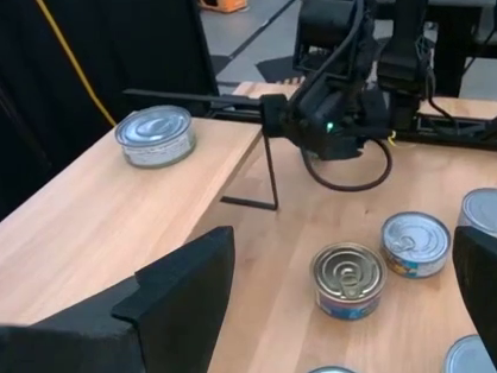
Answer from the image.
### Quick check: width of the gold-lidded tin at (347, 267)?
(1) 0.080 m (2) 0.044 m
1

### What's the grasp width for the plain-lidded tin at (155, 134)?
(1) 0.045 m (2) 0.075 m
2

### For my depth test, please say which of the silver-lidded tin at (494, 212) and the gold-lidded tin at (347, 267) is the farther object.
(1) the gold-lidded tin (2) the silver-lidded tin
2

